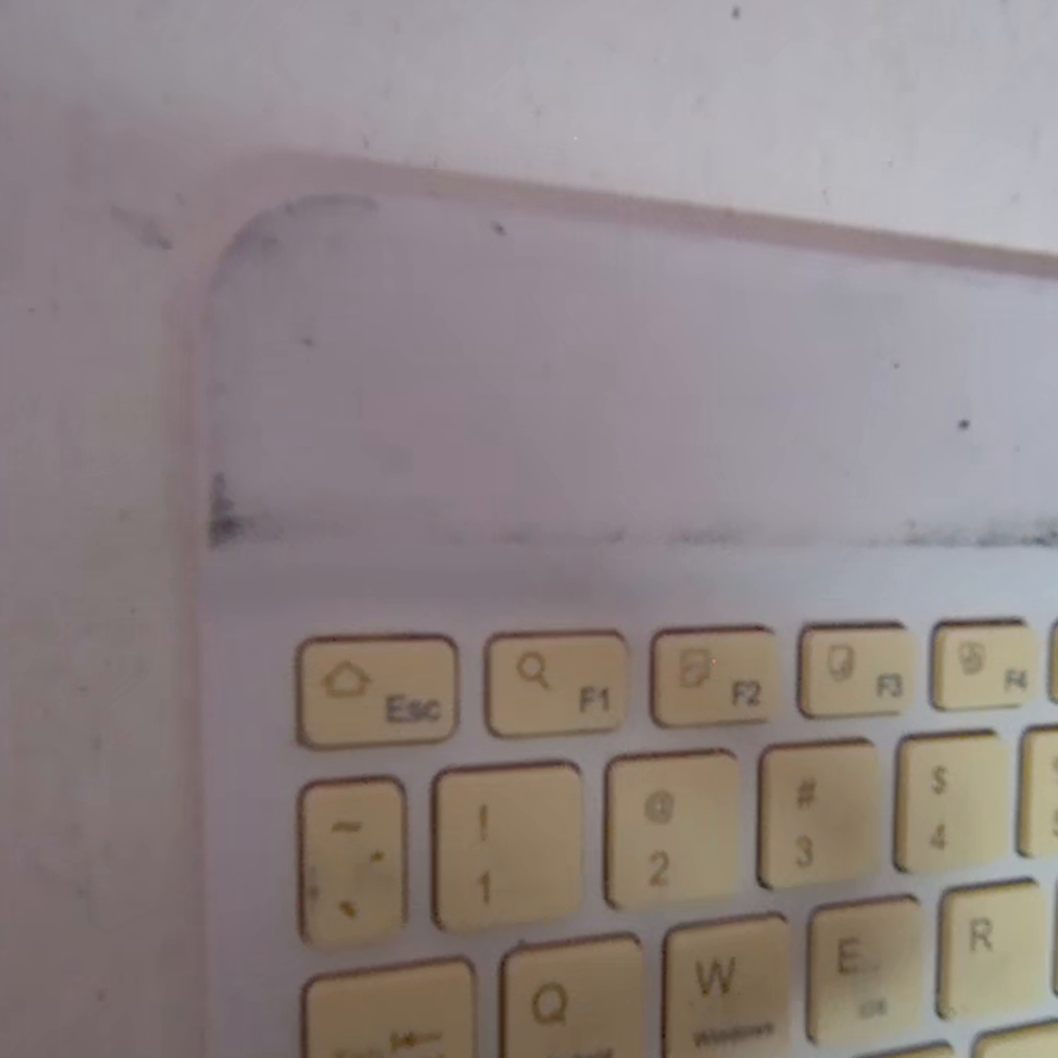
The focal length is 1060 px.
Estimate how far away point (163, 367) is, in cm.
9.0
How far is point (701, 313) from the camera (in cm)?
10.7
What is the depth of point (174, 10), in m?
0.09
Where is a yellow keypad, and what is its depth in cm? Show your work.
Location: (714, 664)
Endpoints: (651, 678), (779, 678)
Apparent span = 779 - 651 = 128 px
Actual span ≈ 1.4 cm
Depth = focal length × actual span / apparent span = 1060 × 1.4 / 128 = 11.6 cm
